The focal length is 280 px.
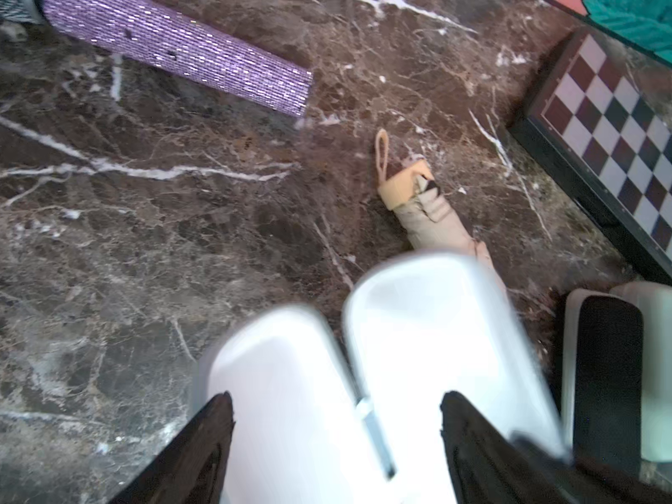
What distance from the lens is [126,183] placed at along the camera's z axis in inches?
8.61

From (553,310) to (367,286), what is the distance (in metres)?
0.302

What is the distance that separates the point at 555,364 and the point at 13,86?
55.3cm

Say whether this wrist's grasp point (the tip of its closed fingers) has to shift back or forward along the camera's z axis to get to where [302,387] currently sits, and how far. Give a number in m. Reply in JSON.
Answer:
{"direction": "forward", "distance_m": 0.051}

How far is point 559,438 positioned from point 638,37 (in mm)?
567

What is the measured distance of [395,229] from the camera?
280 mm

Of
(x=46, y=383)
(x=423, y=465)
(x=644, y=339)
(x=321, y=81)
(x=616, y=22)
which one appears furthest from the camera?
(x=616, y=22)

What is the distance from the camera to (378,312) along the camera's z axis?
150mm

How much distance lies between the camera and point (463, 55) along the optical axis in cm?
31.2

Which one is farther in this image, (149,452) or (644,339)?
(644,339)

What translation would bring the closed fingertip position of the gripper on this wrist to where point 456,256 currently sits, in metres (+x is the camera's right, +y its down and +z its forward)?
(0.055, -0.046, 0.032)

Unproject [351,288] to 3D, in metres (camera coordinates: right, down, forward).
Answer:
(0.014, 0.031, 0.264)

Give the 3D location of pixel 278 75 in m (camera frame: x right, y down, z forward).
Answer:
(-0.046, -0.130, 0.219)

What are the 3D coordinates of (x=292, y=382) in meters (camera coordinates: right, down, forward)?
(-0.023, 0.062, 0.146)

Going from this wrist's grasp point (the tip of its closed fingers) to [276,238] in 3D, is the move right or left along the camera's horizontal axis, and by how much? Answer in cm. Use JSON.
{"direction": "left", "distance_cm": 5.2}

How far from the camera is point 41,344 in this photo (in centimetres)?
20.0

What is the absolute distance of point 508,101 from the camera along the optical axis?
1.068ft

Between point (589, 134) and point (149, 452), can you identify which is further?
point (589, 134)

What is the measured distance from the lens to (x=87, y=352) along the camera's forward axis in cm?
20.7

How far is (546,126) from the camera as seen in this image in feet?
0.983

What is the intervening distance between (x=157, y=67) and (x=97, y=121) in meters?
0.062

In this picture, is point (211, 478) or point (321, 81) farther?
point (321, 81)

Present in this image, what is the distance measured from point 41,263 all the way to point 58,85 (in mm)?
127

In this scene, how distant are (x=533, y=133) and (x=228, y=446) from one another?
1.226 feet

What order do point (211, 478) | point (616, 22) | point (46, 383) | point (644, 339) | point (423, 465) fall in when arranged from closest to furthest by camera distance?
1. point (211, 478)
2. point (423, 465)
3. point (46, 383)
4. point (644, 339)
5. point (616, 22)

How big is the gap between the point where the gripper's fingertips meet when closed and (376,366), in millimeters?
63

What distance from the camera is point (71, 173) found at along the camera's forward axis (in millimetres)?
209
